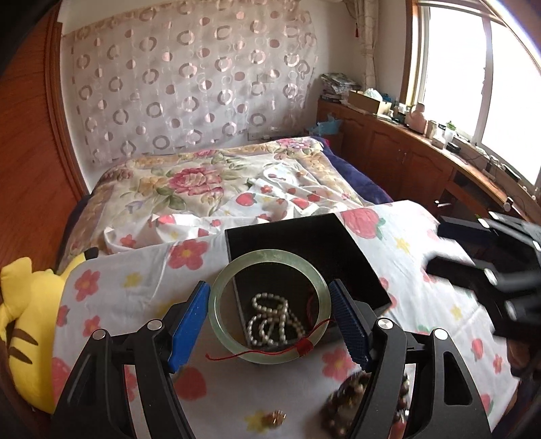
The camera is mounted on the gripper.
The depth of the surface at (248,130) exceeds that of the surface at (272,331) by 168 cm.
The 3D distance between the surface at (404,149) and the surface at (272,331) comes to 149 cm.
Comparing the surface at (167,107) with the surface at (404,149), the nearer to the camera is the surface at (404,149).
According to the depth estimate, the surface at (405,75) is 115 cm from the camera.
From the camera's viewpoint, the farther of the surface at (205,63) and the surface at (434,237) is the surface at (205,63).
